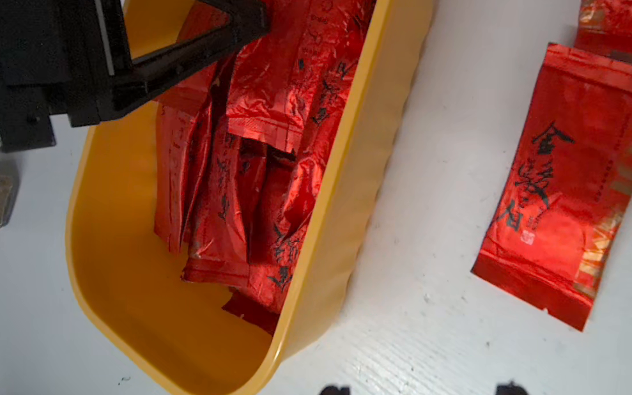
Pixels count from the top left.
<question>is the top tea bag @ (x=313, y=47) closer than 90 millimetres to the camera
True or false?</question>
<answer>false</answer>
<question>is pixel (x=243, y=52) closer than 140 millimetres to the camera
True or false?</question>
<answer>false</answer>
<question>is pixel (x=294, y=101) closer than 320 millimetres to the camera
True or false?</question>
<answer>true</answer>
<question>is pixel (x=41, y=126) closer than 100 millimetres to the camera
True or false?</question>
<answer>false</answer>
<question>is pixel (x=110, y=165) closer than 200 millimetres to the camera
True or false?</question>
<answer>false</answer>
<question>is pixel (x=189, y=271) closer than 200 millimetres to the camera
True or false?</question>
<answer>false</answer>
